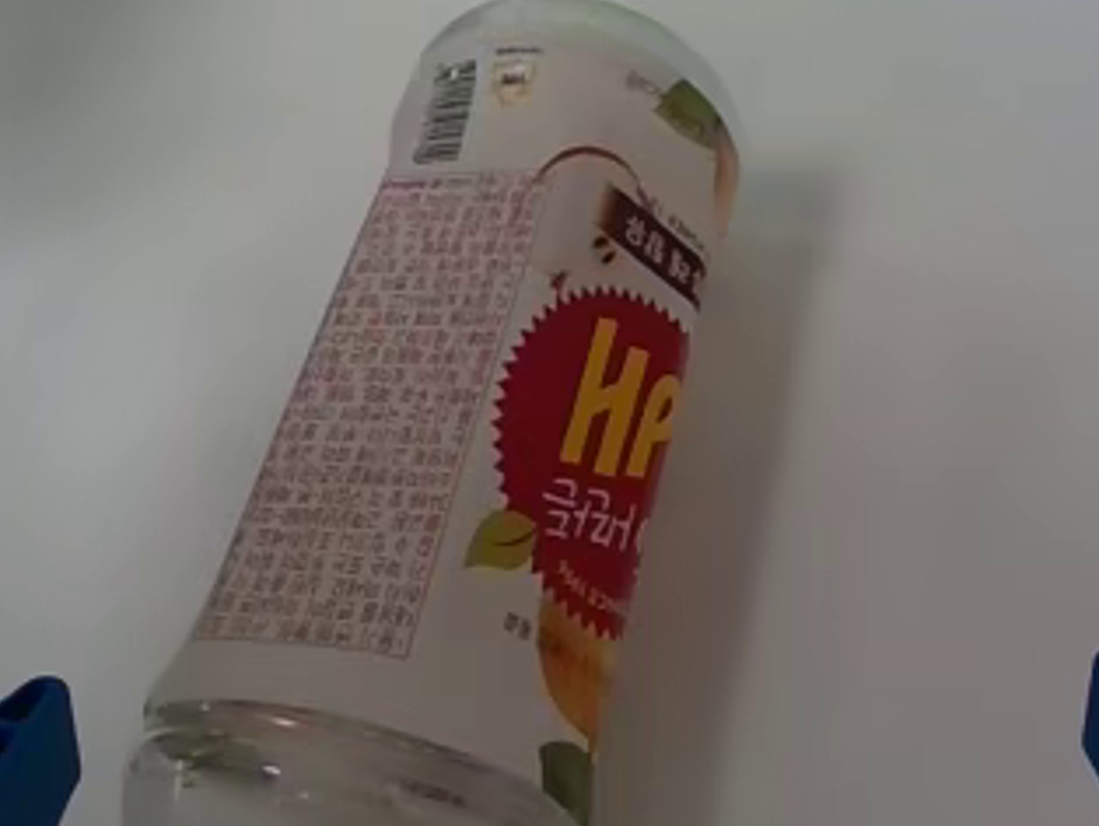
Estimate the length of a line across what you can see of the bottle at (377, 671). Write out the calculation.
Physical size ≈ 5.9 cm
Opposite edges: (204, 614), (596, 744)
Size in the image = √((596 - 204)² + (744 - 614)²) = 413 px
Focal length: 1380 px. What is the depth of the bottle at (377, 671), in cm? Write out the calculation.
Depth = focal length · physical size / size in the image = 1380 · 5.9 / 413 = 19.7 cm
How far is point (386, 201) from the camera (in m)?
0.240
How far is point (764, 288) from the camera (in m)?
0.284
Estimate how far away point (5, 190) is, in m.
0.395
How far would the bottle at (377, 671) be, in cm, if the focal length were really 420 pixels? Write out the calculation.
Depth = focal length · physical size / size in the image = 420 · 5.9 / 413 = 6.0 cm
